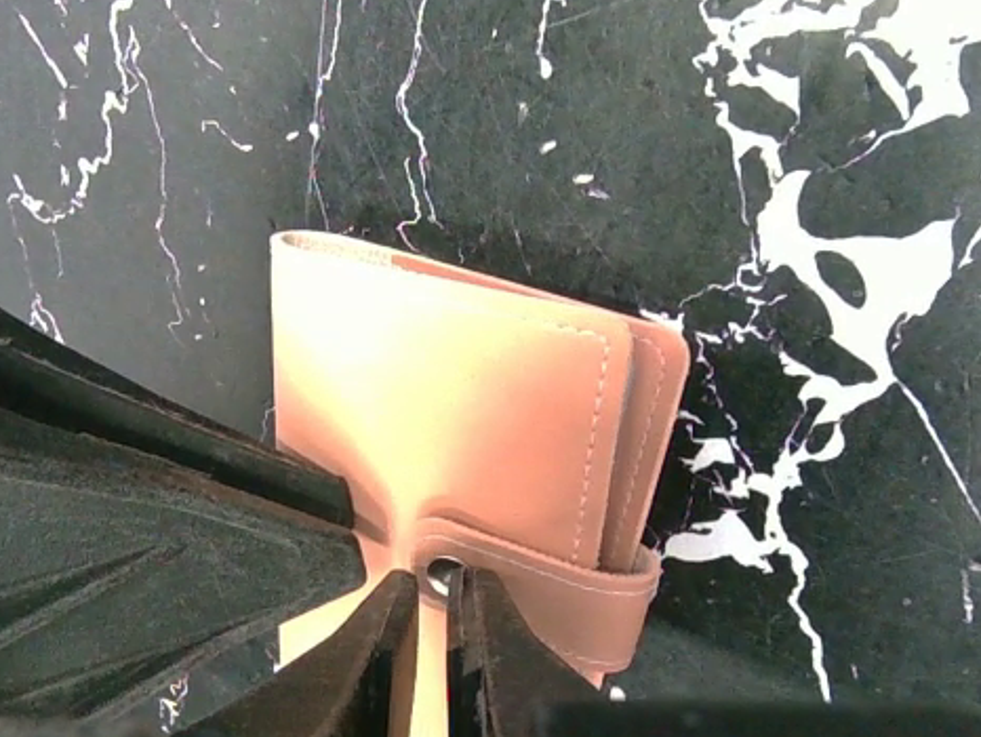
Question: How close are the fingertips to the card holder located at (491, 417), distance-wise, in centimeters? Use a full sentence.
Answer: The separation between the fingertips and the card holder located at (491, 417) measures 3.2 cm.

